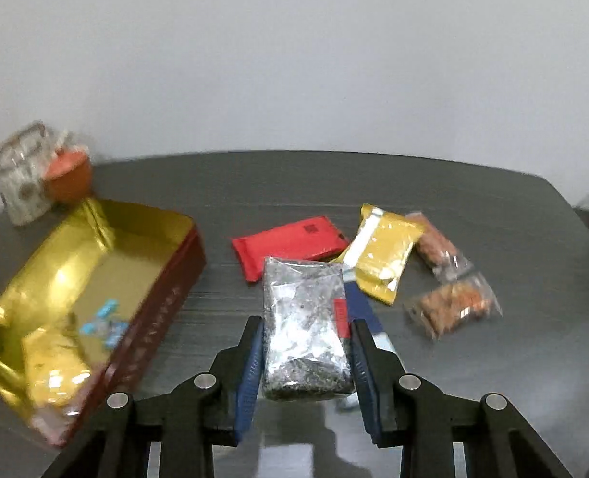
farther from viewpoint the point at (278,354) vs the yellow-and-white packet = yellow-and-white packet
measured depth of the point at (248,272) (cm) = 28.0
the open box at (161,307) depth (cm) = 22.3
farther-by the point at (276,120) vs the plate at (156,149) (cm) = can't see any plate
